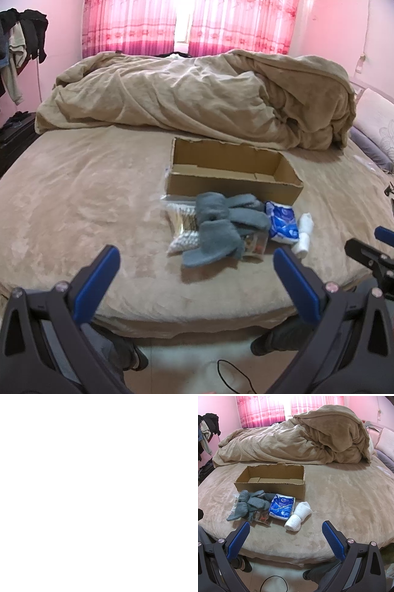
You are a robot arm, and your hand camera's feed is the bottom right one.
Going straight from the open cardboard box at (x=272, y=485) to the blue tissue pack at (x=282, y=507) covers 7.7 centimetres.
The spot at pixel (x=267, y=436) appears at a camera distance of 47.8 centimetres.
Relative to the camera, the open cardboard box at (x=272, y=485) sits at a depth of 27.6 centimetres.
The camera sees the blue tissue pack at (x=282, y=507) at a depth of 24.6 centimetres.
